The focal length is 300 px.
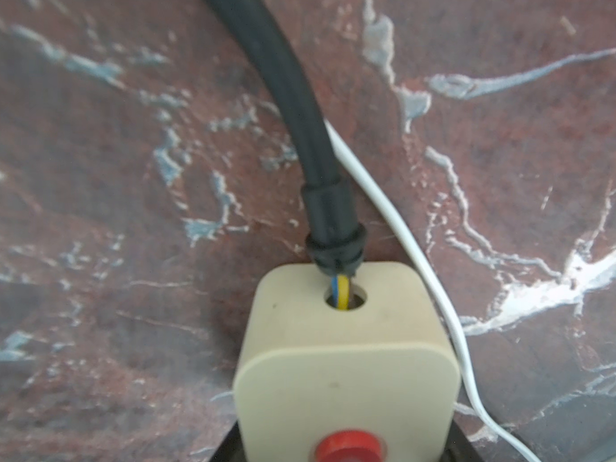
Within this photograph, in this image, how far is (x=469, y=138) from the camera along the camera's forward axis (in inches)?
2.74

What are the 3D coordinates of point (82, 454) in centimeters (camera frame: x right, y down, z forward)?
(-7.1, 6.7, 10.3)

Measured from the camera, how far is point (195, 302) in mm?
83

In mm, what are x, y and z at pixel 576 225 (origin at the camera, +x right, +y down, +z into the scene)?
(80, -2, 81)

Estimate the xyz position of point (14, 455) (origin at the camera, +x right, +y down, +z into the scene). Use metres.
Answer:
(-0.088, 0.064, 0.100)

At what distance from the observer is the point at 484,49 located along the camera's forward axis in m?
0.062

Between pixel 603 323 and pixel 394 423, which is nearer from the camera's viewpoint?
pixel 394 423

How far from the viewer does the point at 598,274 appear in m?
0.089

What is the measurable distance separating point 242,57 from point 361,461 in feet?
0.276

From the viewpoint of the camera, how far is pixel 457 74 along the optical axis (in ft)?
0.210

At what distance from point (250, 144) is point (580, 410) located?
0.170m

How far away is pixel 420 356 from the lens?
5.7 centimetres

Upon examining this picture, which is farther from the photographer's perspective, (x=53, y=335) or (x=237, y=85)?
(x=53, y=335)

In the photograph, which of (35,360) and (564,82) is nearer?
(564,82)

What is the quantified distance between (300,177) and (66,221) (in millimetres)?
52

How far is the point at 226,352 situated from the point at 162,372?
0.063 feet

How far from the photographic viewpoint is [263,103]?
0.214 ft

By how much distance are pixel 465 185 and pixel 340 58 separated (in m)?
0.042

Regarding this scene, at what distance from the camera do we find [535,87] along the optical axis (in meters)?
0.066

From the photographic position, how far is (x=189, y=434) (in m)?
0.103

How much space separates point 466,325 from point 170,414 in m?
0.099
